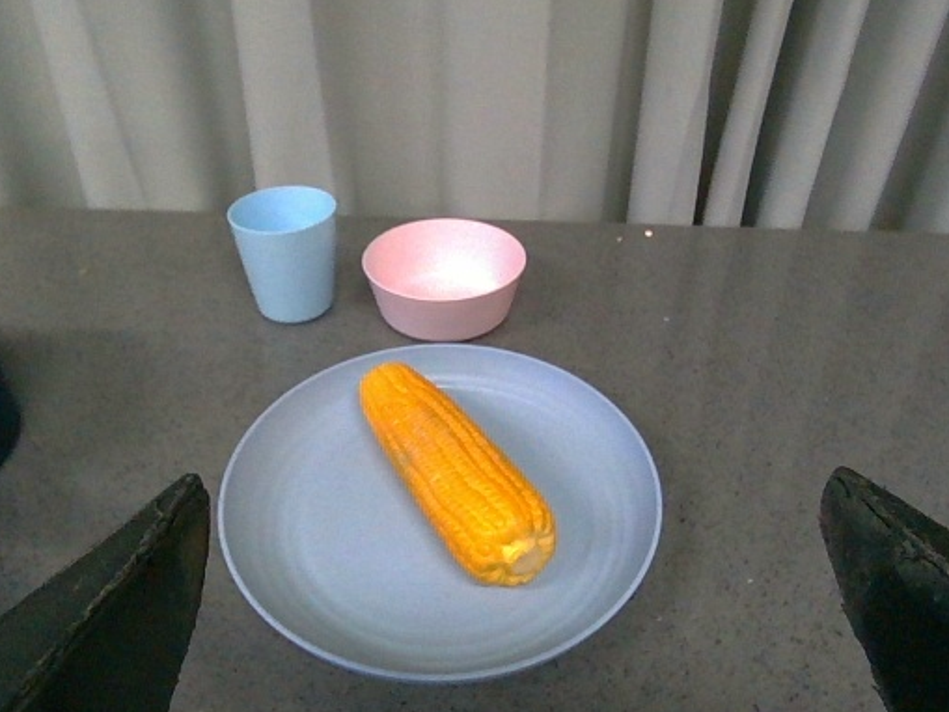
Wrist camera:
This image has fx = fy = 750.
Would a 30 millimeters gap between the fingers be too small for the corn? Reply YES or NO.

YES.

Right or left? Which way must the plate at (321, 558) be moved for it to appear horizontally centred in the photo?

Right.

